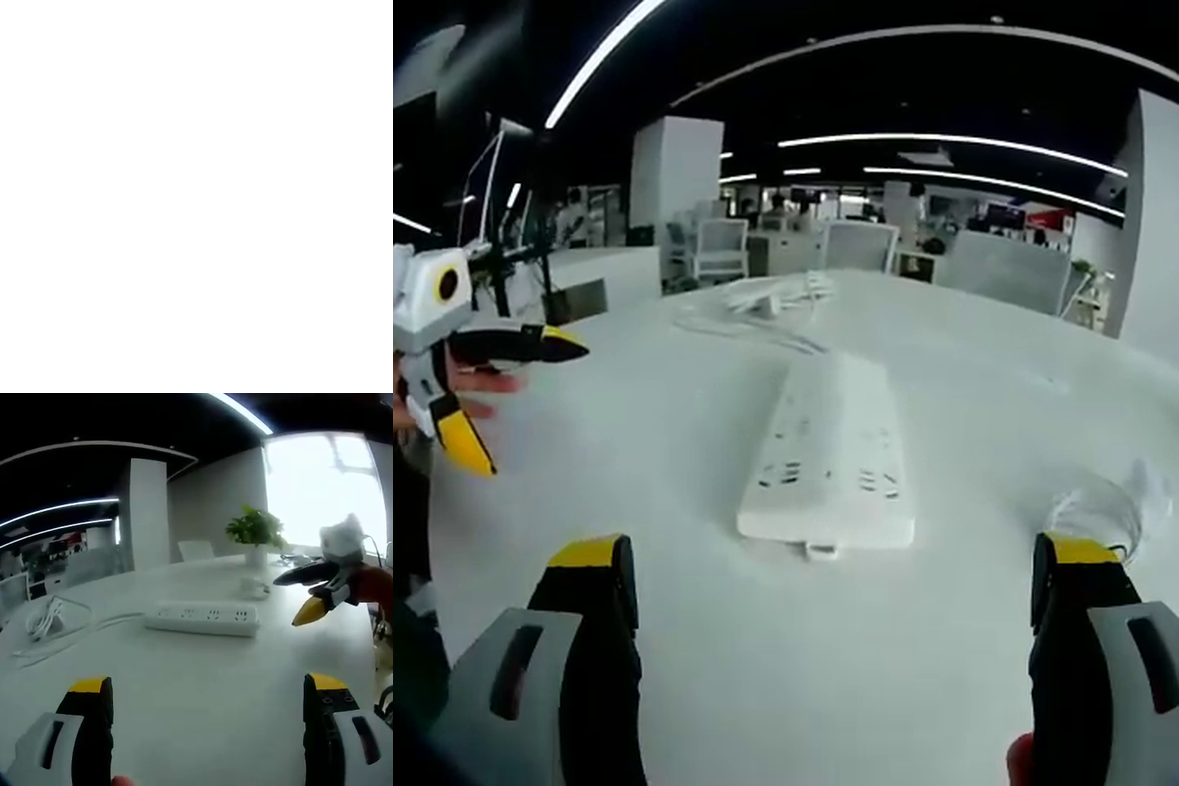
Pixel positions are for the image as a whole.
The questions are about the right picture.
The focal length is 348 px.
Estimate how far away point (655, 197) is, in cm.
360.5
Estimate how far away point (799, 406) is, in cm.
24.3
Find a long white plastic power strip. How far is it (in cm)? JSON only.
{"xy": [824, 451], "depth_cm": 19.4}
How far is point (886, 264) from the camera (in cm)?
196.1
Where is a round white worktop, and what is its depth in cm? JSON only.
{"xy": [639, 542], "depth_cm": 15.6}
